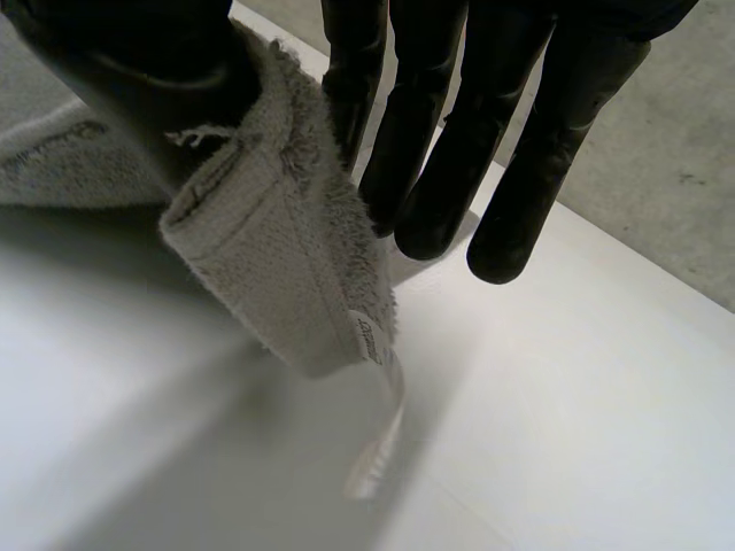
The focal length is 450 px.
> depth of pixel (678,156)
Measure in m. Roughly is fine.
0.55 m.
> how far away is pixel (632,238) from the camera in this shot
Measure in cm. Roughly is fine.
60 cm.
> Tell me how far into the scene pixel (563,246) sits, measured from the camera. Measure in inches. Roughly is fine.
20 in.
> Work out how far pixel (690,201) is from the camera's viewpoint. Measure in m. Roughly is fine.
0.56 m.
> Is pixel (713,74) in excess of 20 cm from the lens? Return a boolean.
True
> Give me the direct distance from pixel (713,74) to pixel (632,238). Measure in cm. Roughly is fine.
21 cm.
